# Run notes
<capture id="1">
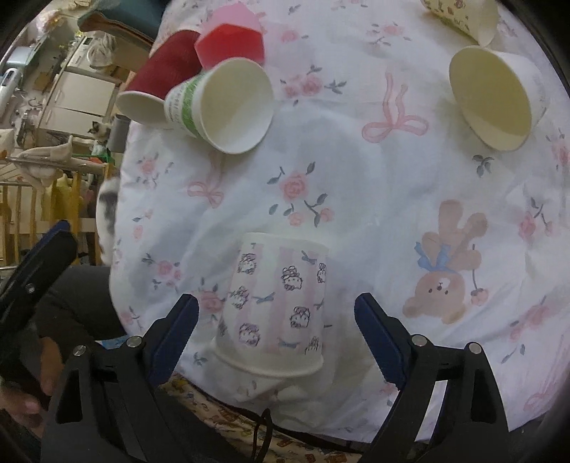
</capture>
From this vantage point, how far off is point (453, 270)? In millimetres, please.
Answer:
103
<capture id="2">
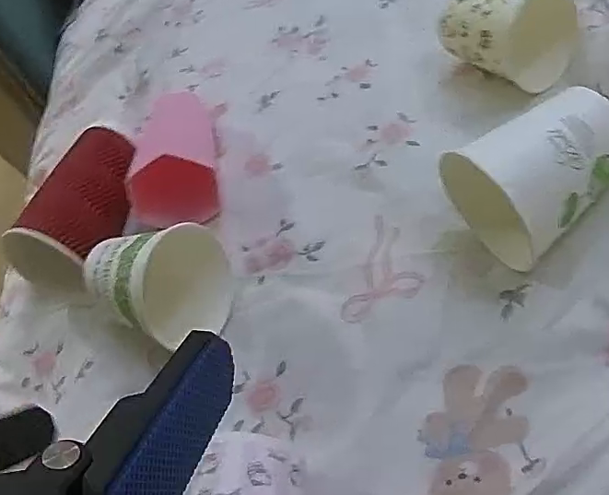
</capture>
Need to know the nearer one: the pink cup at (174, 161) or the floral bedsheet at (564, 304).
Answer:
floral bedsheet
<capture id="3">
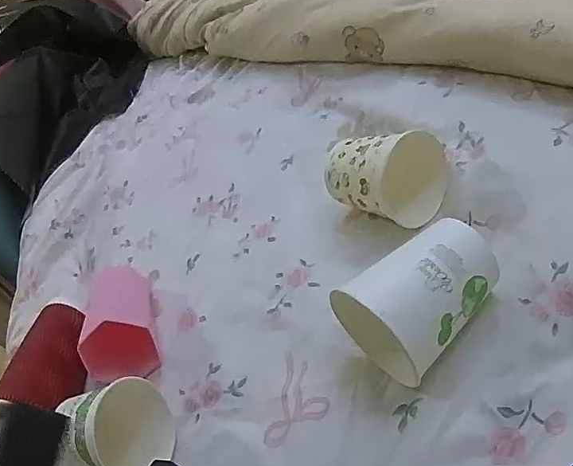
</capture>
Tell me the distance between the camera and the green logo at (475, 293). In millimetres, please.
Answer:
253
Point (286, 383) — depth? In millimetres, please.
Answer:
307
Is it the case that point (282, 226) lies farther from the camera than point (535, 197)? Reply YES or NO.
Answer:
YES
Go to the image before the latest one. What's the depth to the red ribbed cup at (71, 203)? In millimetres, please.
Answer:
381
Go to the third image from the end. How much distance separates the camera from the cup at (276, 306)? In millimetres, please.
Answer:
120
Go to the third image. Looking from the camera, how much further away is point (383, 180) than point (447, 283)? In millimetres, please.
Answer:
73
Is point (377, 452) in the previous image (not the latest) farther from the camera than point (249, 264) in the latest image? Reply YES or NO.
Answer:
NO
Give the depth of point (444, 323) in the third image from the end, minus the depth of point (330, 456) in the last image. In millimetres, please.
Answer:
-157
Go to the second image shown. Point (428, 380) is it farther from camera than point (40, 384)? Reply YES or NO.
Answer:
NO
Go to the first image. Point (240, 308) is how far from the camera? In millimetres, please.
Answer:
122
